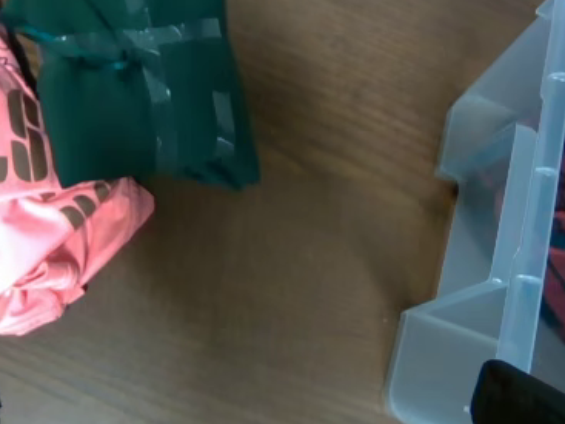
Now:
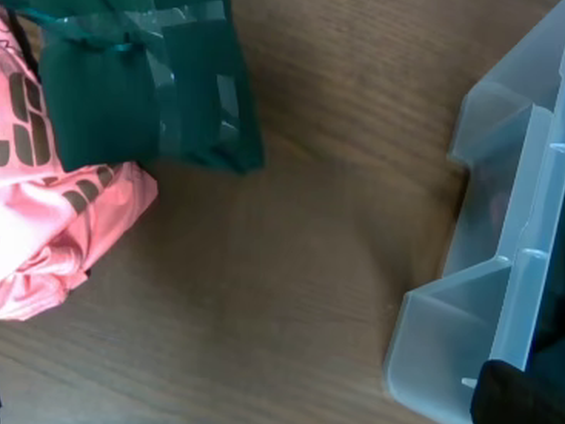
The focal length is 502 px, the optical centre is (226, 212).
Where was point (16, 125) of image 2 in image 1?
[14, 142]
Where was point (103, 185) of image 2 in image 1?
[100, 201]
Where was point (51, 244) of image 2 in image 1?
[48, 259]
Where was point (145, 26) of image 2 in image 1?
[142, 44]
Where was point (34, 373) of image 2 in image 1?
[31, 389]
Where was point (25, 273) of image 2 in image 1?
[22, 288]
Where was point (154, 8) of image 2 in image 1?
[151, 26]
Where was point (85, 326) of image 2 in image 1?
[82, 340]
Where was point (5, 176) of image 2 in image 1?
[3, 192]
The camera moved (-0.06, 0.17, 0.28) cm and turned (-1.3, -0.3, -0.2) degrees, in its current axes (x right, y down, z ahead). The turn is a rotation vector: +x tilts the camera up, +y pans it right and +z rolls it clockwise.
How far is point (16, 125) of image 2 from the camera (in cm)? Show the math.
In image 1: (14, 142)
Lens distortion: small
With the camera's turn undone = (14, 142) rotated by (1.3, 0.3, 0.2) degrees = (17, 130)
Disparity in y = 130 - 125 = 5 px, too small to triangulate
Depth ≈ 27.9 cm
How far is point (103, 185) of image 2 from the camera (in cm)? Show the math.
In image 1: (100, 201)
Lens distortion: small
With the camera's turn undone = (100, 201) rotated by (1.3, 0.3, 0.2) degrees = (103, 189)
Disparity in y = 189 - 185 = 4 px, too small to triangulate
Depth ≈ 29.2 cm
